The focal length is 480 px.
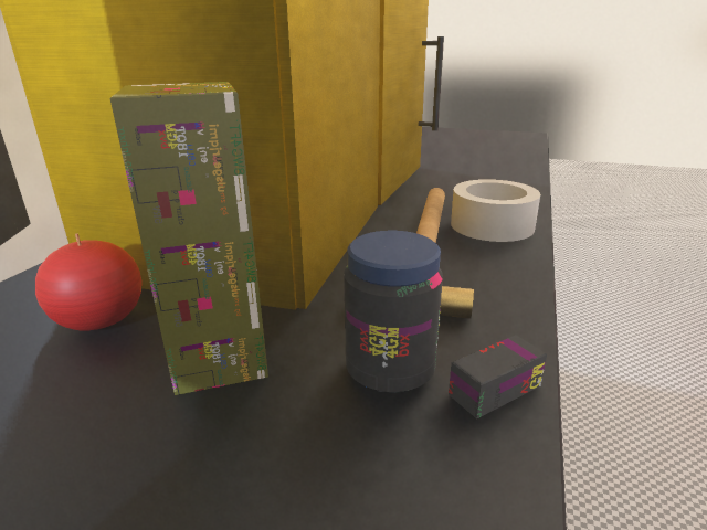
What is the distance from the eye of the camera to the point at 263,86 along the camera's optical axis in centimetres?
37.0

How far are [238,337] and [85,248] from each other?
16.5 centimetres

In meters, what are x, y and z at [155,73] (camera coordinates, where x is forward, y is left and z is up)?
(0.389, 0.160, 0.154)

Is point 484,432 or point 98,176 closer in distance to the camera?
point 484,432

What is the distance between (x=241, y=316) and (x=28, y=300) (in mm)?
277

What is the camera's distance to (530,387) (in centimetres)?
34.4

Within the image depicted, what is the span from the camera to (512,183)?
649 mm

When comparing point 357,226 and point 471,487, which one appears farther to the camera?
point 357,226

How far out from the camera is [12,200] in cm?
32.9

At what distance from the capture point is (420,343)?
327mm

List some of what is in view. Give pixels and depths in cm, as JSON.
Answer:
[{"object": "box", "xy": [194, 228], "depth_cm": 30.0}, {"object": "jar", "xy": [392, 309], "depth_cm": 31.0}]

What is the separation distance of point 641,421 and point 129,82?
5.546 ft

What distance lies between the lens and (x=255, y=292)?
33.1cm

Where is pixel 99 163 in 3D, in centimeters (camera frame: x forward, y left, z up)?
(44.1, 23.2, 9.2)

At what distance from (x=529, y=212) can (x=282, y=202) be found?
328mm

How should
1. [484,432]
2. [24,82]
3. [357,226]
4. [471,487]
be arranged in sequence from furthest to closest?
[357,226] > [24,82] > [484,432] > [471,487]

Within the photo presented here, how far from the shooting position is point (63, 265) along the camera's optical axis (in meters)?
0.385

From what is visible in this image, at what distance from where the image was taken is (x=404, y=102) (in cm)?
75.1
